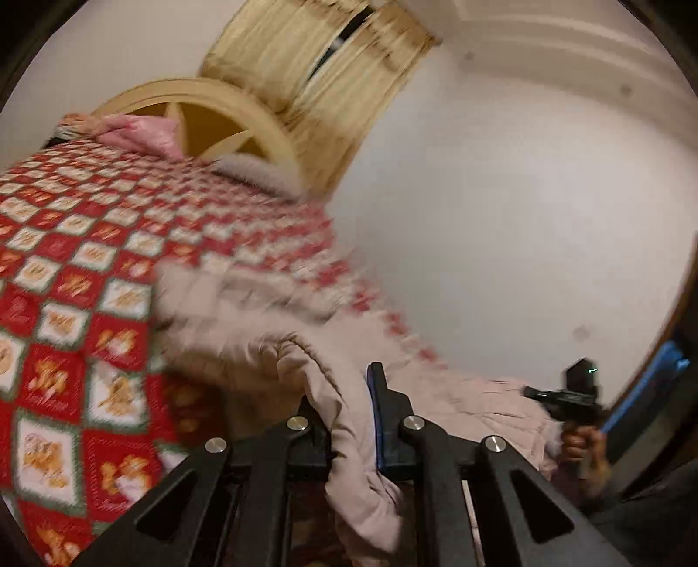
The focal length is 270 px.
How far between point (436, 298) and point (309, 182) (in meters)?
1.237

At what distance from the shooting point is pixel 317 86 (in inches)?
55.04

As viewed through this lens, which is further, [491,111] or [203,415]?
[491,111]

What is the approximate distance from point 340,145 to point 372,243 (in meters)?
0.849

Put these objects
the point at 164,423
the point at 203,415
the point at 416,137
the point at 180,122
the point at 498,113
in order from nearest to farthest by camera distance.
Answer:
1. the point at 164,423
2. the point at 203,415
3. the point at 180,122
4. the point at 498,113
5. the point at 416,137

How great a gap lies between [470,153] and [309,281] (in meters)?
1.591

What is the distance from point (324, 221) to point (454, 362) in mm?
1323

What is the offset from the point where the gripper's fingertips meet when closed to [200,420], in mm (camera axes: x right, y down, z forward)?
(-159, 92, 100)

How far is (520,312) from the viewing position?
1236 mm

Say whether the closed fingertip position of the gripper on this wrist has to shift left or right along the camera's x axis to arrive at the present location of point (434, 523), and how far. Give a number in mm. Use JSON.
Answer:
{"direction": "right", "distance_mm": 18}

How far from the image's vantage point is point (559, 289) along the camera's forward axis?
1.065m

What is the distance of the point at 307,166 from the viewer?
5.844ft

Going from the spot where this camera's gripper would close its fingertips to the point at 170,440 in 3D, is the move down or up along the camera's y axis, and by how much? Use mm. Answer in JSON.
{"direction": "down", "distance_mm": 99}

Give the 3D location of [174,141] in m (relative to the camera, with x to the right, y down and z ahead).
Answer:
(-0.941, -0.848, 1.008)

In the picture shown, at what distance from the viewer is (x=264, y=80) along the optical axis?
125.7 cm

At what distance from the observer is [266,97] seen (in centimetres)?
134.5

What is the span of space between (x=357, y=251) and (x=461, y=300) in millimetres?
1108

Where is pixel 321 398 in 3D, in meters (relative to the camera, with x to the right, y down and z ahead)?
(-0.010, 0.032, 0.085)

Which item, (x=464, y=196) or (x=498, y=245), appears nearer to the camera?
(x=498, y=245)

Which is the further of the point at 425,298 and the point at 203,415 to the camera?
the point at 425,298

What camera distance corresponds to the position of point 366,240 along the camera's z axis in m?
2.260

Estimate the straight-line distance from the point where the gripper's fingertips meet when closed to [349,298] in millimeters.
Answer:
669

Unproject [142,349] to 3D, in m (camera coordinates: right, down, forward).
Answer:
(-0.252, 0.059, 0.250)

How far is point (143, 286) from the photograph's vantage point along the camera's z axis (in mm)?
331

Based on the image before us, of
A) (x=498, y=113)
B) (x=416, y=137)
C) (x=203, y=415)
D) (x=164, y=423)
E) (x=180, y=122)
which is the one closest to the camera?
(x=164, y=423)

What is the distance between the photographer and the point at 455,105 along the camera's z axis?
64.73 inches

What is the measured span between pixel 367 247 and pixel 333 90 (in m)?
1.333
